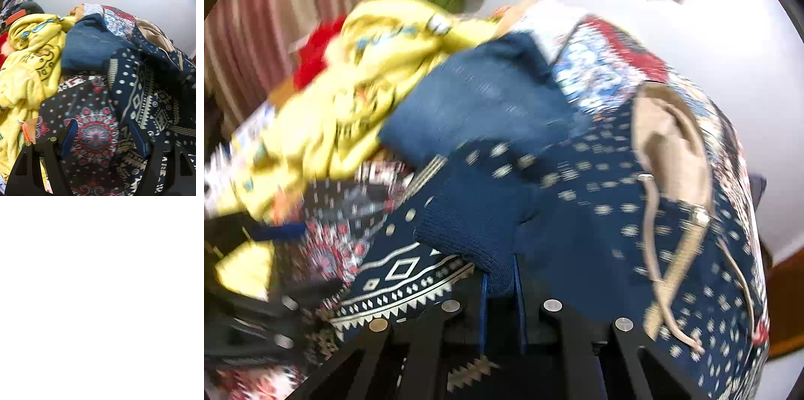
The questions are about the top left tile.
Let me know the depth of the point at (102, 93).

About 6.7 inches.

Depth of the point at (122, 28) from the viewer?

Around 14.5 inches.

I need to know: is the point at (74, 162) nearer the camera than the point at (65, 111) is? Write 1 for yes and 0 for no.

1

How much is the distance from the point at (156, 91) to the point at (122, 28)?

Estimated: 16.2 inches.

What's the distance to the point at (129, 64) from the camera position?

I'd estimate 6.7 inches.

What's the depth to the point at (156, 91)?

Close to 6.2 inches.

